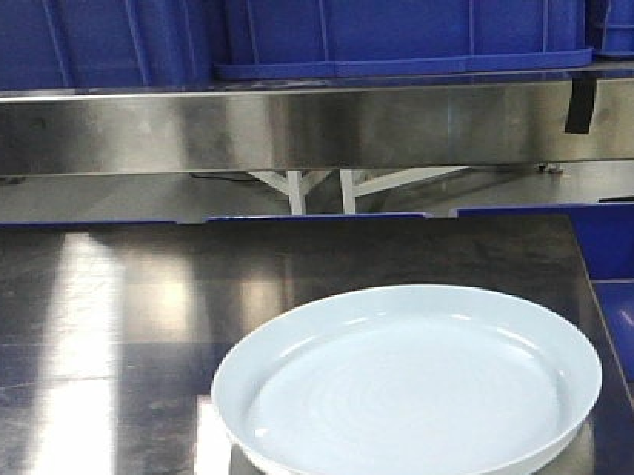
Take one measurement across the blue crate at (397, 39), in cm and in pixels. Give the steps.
Physical size ≈ 32.9 cm
Edges: (230, 39), (585, 39)
Size in the image = 585 - 230 = 355 px
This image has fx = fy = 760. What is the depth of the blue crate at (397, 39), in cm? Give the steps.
Distance = focal length * physical size / size in the image = 760 * 32.9 / 355 = 70.4 cm
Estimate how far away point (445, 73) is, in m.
0.653
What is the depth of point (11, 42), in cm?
61.0
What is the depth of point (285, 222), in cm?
62.2
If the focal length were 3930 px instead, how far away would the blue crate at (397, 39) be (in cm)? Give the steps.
Distance = focal length * physical size / size in the image = 3930 * 32.9 / 355 = 364.2 cm
